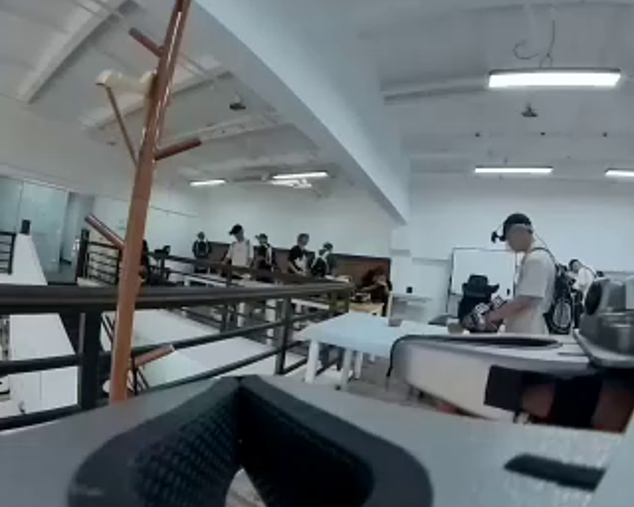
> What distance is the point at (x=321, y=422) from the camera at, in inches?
3.1 inches, roughly.
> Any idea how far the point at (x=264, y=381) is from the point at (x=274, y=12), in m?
Around 2.037 meters, point to point.
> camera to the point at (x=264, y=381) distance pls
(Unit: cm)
Looks like 10.4 centimeters.
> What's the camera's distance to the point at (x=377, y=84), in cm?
Roughly 367.5 centimeters.
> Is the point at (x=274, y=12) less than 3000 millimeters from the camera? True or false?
true
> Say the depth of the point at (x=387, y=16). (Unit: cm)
Approximately 255.8 centimeters.
